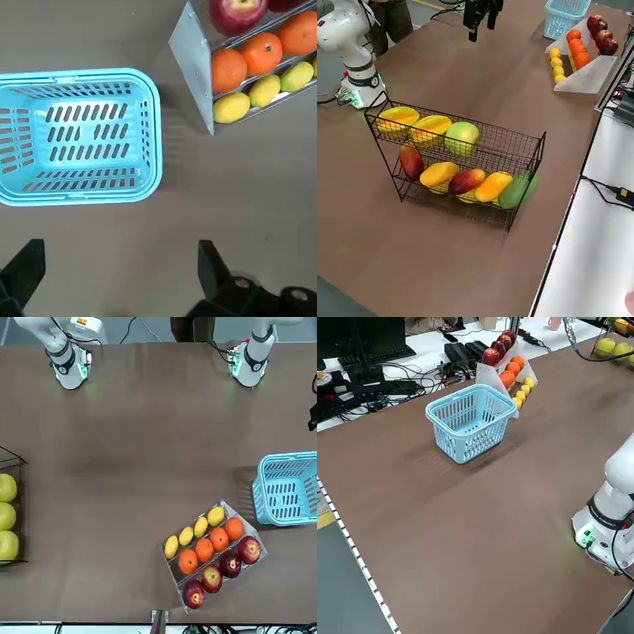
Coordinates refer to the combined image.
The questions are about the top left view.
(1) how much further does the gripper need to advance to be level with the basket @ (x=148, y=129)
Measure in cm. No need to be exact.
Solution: 34 cm
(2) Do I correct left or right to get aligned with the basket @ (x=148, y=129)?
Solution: Right
